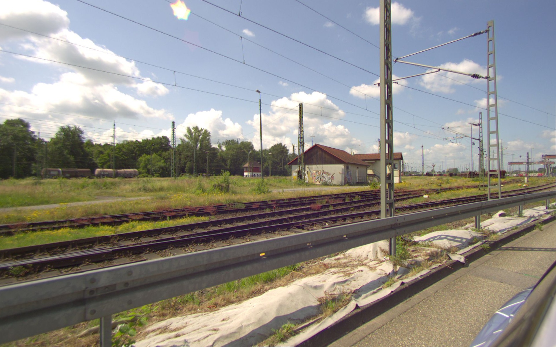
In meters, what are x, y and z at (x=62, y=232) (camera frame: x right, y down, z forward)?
(-6.21, 1.75, 8.44)

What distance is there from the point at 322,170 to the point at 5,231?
4062 cm

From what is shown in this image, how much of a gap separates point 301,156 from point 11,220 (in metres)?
40.0

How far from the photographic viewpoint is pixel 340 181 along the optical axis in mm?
44493

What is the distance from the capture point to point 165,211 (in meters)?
13.3

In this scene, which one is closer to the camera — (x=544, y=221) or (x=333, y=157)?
(x=544, y=221)

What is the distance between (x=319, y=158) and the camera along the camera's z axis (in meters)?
46.3

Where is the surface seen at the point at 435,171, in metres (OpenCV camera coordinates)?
(40.98, 0.23, 73.00)

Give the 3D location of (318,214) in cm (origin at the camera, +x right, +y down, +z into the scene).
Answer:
(192, 186, 1242)

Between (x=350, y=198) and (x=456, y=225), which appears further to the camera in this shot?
(x=350, y=198)

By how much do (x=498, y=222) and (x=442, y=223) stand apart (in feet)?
5.43

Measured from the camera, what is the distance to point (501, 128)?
11.0m

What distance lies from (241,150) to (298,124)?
11693 mm

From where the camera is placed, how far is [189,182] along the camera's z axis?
96.0 ft

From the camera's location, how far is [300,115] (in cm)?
4477

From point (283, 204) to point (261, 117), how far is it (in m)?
24.9

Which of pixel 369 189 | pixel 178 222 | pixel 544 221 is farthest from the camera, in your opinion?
pixel 369 189

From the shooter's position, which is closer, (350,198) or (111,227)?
(111,227)

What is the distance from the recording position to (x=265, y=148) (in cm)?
4762

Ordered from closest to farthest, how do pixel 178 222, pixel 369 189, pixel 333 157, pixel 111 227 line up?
pixel 111 227 → pixel 178 222 → pixel 369 189 → pixel 333 157

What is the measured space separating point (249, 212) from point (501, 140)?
10662mm

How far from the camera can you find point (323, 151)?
4598cm

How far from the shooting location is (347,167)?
1793 inches
